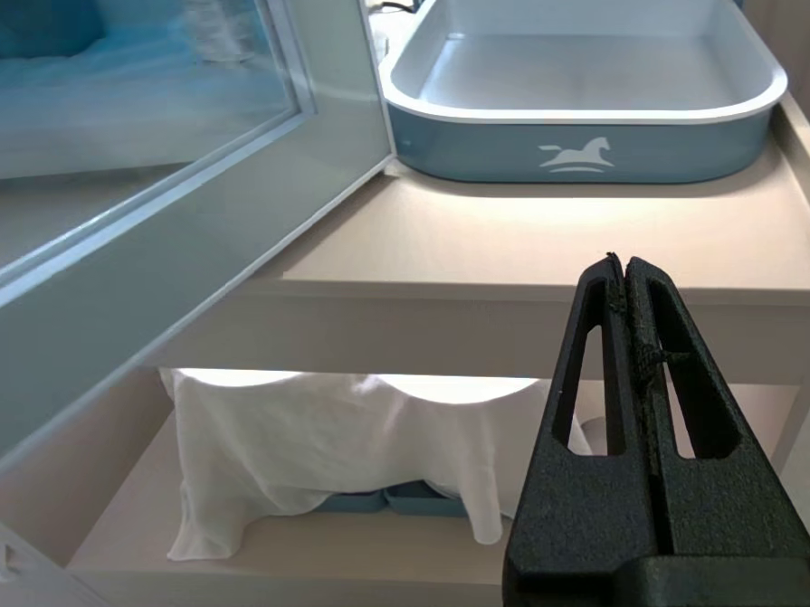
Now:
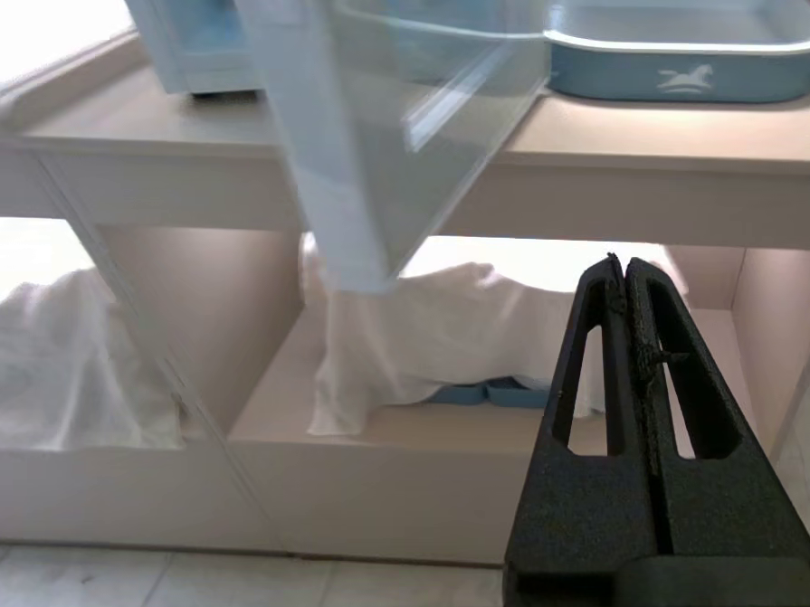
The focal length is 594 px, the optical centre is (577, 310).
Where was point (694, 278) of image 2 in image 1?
hidden
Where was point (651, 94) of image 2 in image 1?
[534, 175]
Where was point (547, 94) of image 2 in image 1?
[393, 173]
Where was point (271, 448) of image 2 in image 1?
[124, 575]
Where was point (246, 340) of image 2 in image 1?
[96, 442]
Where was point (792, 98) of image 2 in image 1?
[728, 173]
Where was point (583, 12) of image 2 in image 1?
[485, 40]
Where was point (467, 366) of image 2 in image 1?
[354, 478]
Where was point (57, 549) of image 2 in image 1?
out of view
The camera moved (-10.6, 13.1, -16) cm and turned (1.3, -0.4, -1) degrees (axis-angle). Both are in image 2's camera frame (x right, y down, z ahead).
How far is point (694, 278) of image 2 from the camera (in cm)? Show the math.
In image 1: hidden, so can't triangulate
Estimated depth: about 109.1 cm
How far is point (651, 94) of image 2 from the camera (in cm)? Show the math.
In image 1: (534, 175)
Lens distortion: small
Corrected for the turn = (534, 175) rotated by (-1.3, 0.4, 1) degrees = (541, 188)
Shift in x = 541 - 651 = -110 px
Pixels from centre = 541 - 577 = -36 px
Depth = (focal length * move right - pixels from centre * move ahead) / shift = (594 * (-10.6) - (-36) * (-16)) / (-110) = (-6296.4 - 576) / (-110) = -6872.4 / (-110) = 62.5 cm
